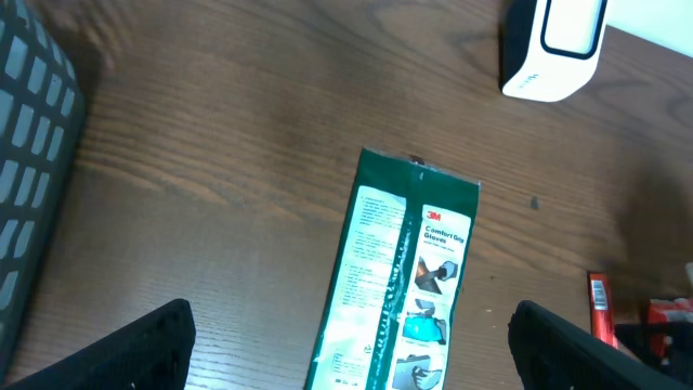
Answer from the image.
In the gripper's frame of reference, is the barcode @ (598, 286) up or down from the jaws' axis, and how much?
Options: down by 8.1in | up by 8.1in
down by 8.1in

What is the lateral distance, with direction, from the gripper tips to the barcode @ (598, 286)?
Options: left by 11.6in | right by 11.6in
right by 11.6in

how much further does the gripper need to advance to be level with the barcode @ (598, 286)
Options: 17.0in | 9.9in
9.9in

